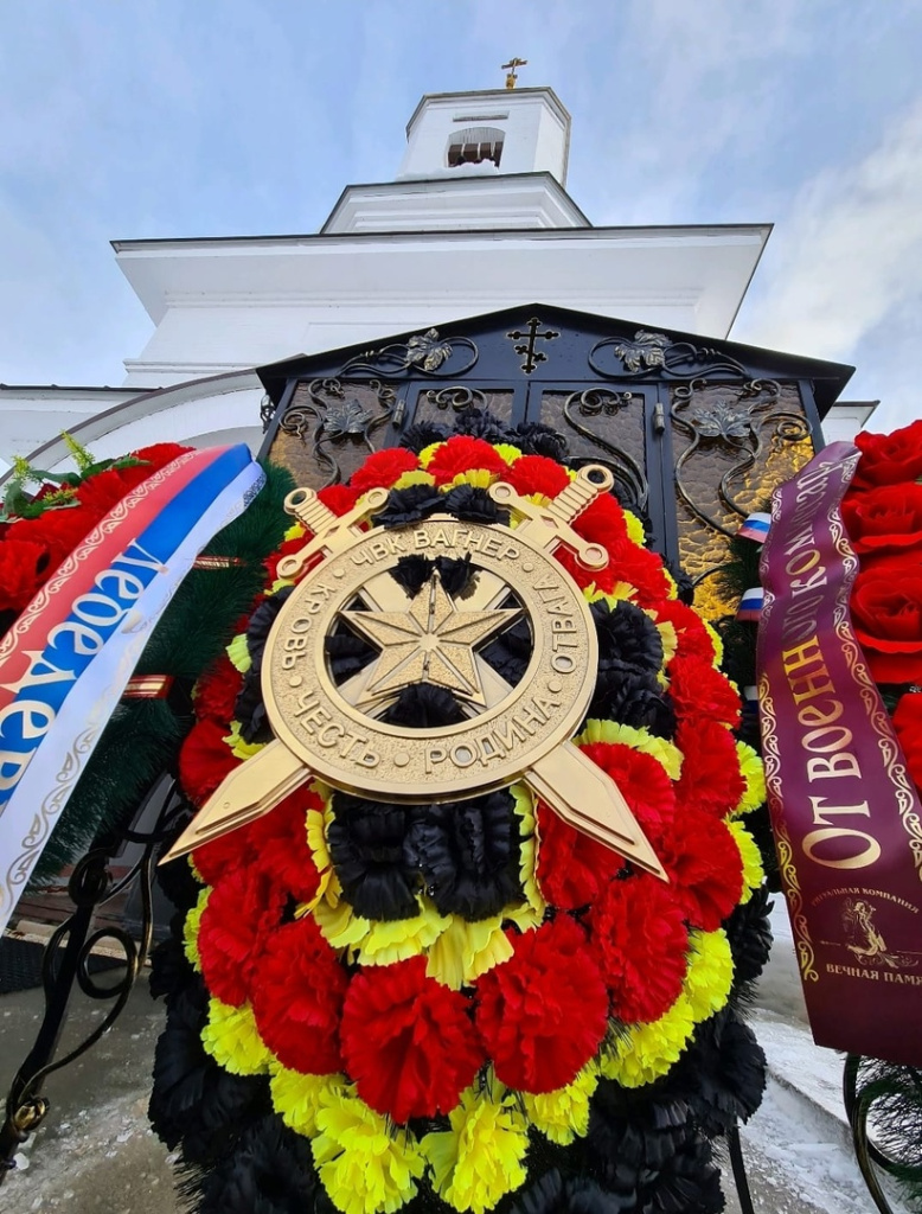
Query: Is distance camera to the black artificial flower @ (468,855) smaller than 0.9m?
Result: Yes
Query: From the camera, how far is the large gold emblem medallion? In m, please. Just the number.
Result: 0.781
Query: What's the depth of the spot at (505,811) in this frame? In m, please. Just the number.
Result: 0.650
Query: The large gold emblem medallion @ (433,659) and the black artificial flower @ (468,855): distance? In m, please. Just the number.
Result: 0.221
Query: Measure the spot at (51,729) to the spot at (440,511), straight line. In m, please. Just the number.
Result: 0.508
